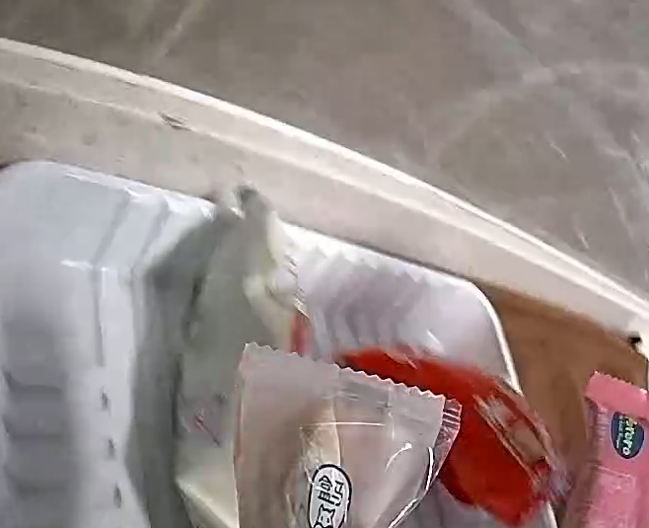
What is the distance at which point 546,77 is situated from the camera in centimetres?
22.6

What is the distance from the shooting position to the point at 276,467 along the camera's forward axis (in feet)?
0.349

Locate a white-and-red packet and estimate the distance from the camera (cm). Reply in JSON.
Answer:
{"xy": [222, 323], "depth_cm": 22.4}

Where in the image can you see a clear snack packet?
(321, 520)

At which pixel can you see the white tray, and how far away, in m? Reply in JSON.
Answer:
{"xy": [35, 402], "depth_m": 0.173}

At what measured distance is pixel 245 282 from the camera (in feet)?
0.755

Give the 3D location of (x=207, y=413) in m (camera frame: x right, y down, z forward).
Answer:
(-0.042, 0.052, 0.208)

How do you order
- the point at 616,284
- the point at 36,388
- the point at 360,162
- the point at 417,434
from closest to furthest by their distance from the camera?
1. the point at 417,434
2. the point at 36,388
3. the point at 360,162
4. the point at 616,284

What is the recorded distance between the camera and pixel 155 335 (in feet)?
0.741

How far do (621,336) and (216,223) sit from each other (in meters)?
0.541

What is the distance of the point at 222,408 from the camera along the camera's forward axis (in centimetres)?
20.8

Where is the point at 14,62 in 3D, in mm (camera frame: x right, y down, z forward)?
(-88, -63, 155)

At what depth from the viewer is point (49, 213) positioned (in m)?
0.190

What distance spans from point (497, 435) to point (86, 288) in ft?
0.640

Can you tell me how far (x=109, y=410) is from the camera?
197 millimetres

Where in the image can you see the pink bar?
[626,520]

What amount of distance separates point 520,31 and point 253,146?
0.106 metres

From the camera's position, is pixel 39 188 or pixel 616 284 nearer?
pixel 39 188

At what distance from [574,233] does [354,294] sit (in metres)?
0.170

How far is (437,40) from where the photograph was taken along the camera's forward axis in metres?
0.198

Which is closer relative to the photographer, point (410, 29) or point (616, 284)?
point (410, 29)
